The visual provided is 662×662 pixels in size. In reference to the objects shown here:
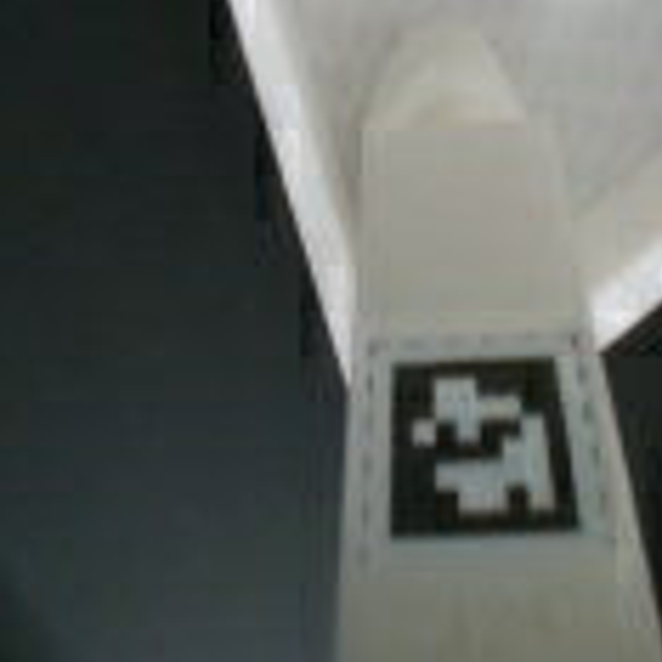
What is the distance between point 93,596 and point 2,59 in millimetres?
67

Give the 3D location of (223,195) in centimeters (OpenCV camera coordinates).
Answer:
(-2.2, -1.6, 18.7)

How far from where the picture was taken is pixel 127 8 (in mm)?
180

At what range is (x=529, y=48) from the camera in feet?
0.589

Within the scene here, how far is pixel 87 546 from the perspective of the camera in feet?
0.664

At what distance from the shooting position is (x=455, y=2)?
7.00 inches

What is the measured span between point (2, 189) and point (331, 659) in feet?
0.292

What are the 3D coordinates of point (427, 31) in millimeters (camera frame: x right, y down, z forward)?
(19, -34, 178)

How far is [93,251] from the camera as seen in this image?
0.622ft

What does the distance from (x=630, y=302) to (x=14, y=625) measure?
0.454 ft

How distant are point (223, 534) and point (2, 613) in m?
0.048

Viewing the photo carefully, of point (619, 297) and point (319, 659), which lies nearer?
point (619, 297)

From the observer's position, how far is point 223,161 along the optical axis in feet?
0.609

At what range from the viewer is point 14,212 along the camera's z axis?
0.188m

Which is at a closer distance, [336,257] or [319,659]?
[336,257]

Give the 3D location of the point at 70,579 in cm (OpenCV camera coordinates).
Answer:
(-5.6, 3.1, 20.4)

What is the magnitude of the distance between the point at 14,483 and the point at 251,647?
0.177ft

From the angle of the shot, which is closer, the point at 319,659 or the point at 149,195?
the point at 149,195

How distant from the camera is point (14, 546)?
0.202 meters

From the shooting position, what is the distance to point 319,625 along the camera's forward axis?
206 millimetres
